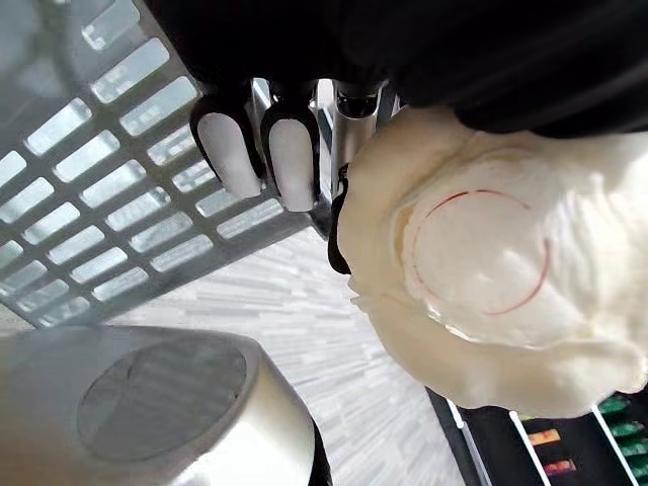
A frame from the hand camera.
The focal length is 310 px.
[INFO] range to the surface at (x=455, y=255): 2.7 in
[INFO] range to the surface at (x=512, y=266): 2.5 in
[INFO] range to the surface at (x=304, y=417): 5.7 in
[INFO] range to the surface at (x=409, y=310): 3.1 in
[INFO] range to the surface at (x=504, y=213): 2.4 in
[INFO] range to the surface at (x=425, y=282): 2.9 in
